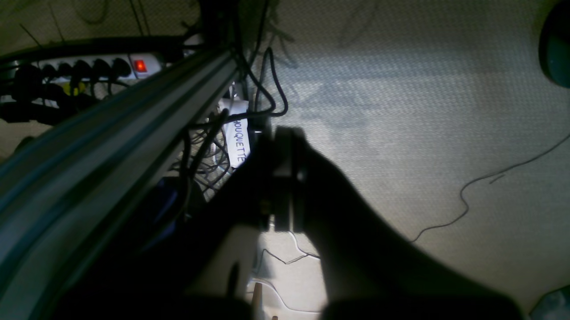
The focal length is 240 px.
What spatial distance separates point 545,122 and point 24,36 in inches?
49.47

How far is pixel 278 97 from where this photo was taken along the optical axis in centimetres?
59.3

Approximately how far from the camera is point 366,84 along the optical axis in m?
0.572

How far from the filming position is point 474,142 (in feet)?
2.093

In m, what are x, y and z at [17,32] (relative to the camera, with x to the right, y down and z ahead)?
(-0.598, -0.287, 0.531)

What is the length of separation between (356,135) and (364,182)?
15.6 centimetres

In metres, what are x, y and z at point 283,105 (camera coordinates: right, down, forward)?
(-0.004, -0.137, 0.602)

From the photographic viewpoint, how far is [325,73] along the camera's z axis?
0.563 meters

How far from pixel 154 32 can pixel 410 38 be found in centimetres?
55.3

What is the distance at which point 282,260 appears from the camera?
0.954m

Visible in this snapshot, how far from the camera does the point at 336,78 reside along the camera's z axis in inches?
22.33

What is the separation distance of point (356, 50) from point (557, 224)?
89.3 cm

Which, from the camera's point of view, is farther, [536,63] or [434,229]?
[434,229]

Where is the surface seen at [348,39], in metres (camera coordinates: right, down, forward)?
(0.138, -0.261, 0.524)

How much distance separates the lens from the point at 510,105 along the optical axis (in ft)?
1.922

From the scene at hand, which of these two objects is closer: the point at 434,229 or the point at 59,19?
the point at 59,19

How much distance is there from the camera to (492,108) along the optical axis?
591mm

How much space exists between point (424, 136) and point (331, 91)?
276 millimetres

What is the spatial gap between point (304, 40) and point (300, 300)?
3.460ft

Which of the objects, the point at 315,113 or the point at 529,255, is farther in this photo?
the point at 529,255

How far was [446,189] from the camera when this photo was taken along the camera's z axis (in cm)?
71.7
